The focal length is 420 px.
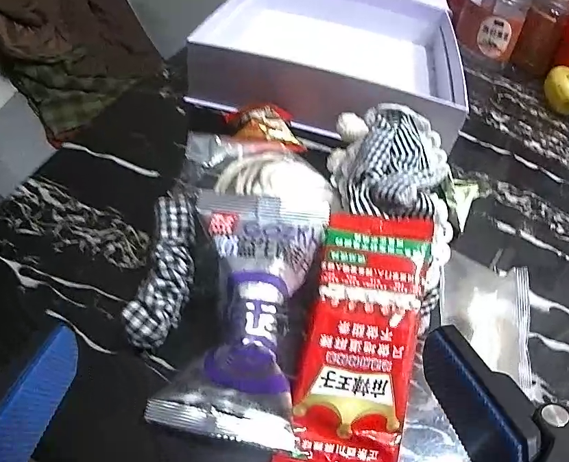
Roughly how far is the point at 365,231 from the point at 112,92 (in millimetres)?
721

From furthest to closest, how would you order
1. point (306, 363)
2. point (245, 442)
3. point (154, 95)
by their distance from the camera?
point (154, 95)
point (306, 363)
point (245, 442)

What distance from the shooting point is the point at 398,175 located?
0.226 metres

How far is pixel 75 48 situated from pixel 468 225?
0.778m

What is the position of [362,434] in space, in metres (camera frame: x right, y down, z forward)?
(0.039, 0.097, 0.181)

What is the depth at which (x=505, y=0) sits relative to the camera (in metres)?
0.392

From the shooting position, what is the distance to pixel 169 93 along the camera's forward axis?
1.130ft

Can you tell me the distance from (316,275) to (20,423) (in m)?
0.159

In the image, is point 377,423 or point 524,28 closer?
point 377,423

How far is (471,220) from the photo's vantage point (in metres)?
0.292

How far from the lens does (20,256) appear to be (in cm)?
22.5

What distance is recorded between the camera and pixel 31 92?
2.192 feet

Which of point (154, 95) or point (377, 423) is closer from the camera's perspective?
point (377, 423)

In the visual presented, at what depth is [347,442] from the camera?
0.596 feet

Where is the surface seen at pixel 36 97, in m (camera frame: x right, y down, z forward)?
(-0.472, -0.252, 0.676)

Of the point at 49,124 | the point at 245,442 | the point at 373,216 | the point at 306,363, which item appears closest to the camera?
the point at 245,442

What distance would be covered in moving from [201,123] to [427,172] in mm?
183

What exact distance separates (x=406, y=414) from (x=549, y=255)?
17.9cm

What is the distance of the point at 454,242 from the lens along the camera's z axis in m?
0.277

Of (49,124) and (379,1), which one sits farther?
(49,124)

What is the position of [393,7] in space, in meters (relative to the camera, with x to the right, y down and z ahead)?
(0.133, -0.256, 0.428)

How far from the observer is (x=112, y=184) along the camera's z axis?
272mm

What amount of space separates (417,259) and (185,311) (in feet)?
0.411
